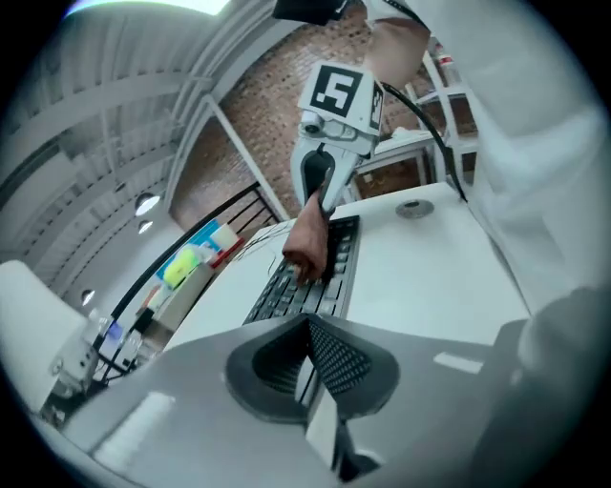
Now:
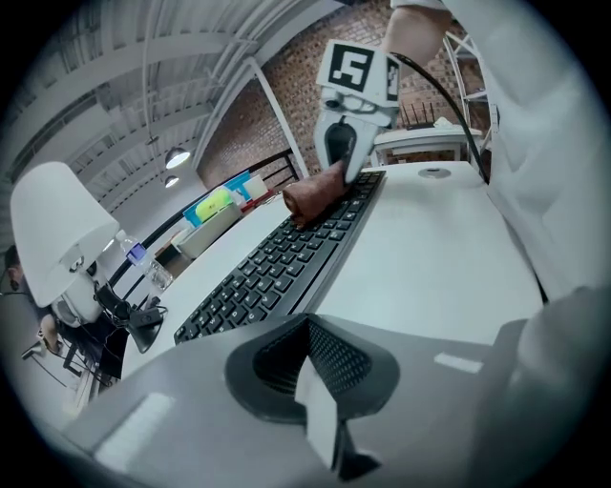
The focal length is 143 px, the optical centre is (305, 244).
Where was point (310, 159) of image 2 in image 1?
[280, 189]
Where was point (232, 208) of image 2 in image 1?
[201, 268]
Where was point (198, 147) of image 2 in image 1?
[167, 188]
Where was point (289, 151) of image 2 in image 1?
[257, 184]
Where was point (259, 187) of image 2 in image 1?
[228, 236]
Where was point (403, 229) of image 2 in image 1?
[396, 315]
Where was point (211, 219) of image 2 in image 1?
[183, 284]
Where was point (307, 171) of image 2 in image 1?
[279, 200]
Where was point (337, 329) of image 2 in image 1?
on the gripper
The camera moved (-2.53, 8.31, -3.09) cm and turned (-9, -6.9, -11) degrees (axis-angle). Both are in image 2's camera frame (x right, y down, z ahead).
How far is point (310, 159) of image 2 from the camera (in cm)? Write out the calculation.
In image 1: (280, 189)
Lens distortion: too large to triangulate
Estimated depth ≈ 208.2 cm
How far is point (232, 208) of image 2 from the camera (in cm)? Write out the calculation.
In image 1: (201, 268)
Lens distortion: too large to triangulate
Estimated depth ≈ 48.8 cm
